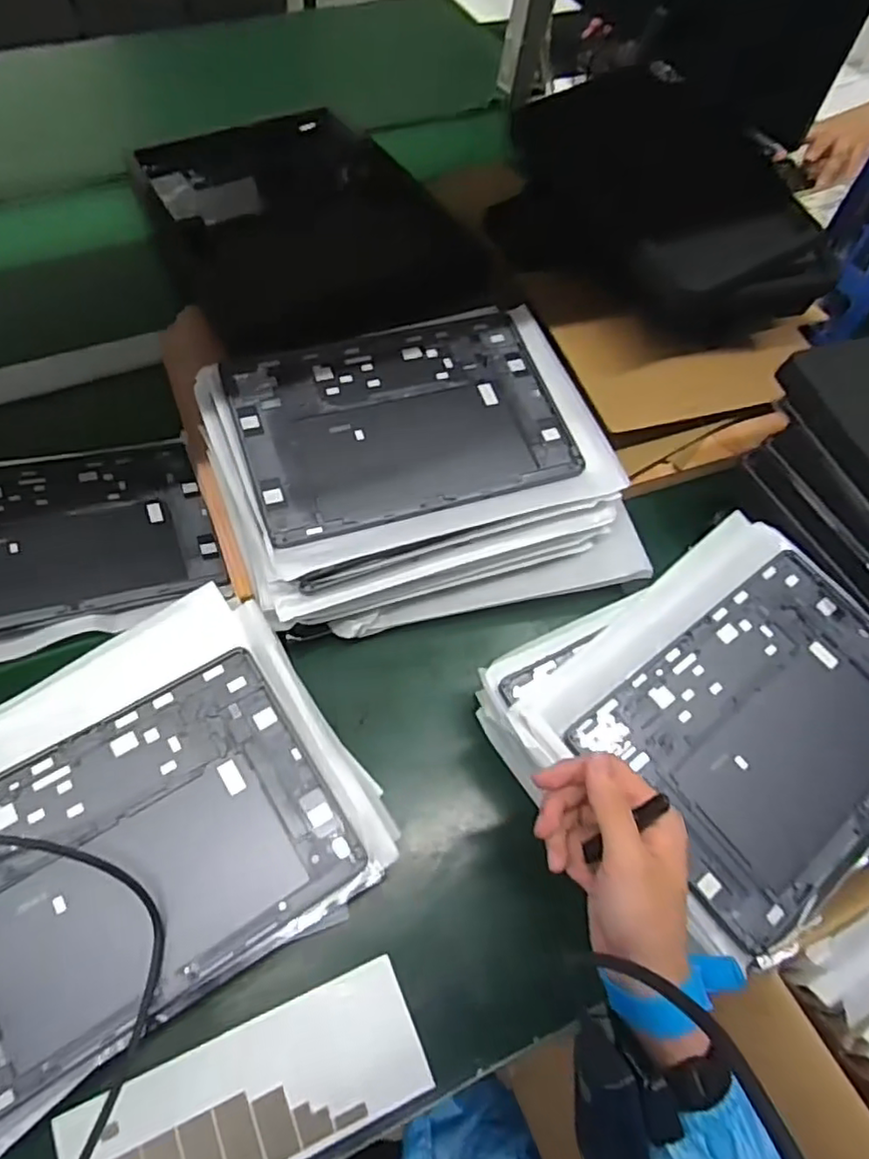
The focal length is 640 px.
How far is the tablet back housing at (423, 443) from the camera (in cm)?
51.3
